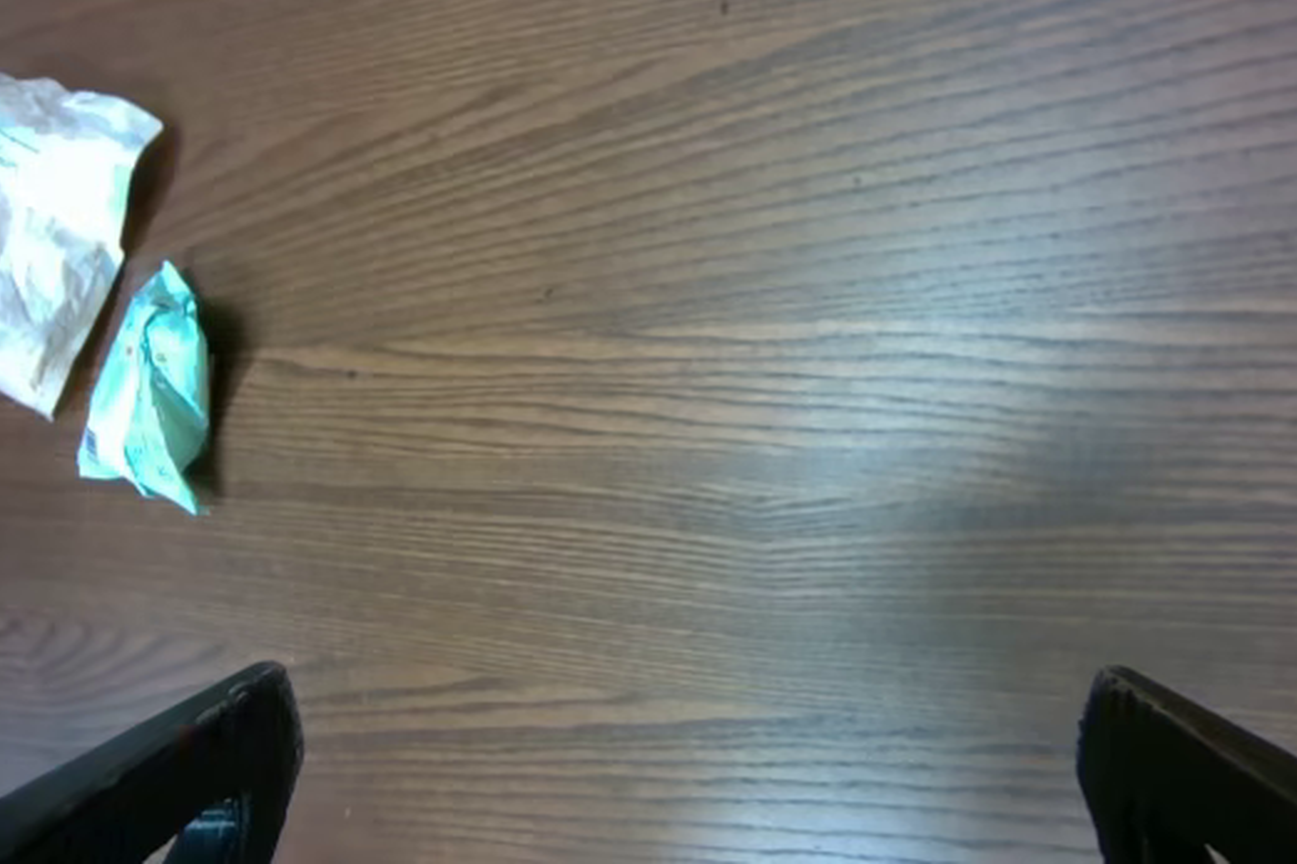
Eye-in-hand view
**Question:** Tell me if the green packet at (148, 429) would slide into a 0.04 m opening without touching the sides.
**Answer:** No

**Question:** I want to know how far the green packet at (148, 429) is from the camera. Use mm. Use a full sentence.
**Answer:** The green packet at (148, 429) is at a depth of 414 mm.

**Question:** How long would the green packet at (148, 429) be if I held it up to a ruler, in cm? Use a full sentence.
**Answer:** The longest measurement of the green packet at (148, 429) is around 10.8 cm.

